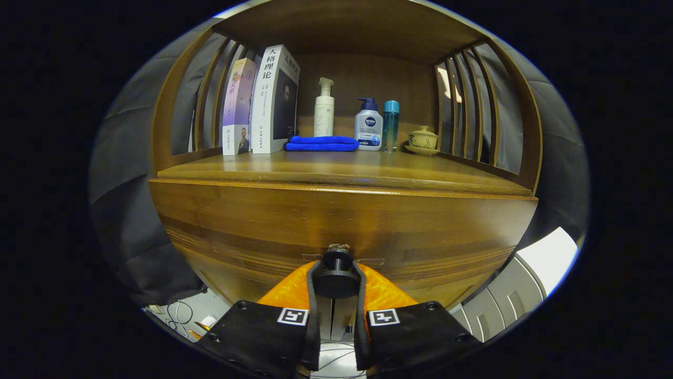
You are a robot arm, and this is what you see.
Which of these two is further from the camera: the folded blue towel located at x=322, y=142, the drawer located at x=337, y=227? The folded blue towel
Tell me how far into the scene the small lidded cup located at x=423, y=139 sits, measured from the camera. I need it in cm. 35.0 centimeters
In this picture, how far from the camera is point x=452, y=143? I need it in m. 0.352 meters
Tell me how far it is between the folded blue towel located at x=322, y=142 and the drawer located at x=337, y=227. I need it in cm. 21.7 centimeters
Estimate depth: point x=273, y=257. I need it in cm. 15.6 centimeters
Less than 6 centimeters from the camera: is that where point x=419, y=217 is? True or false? False
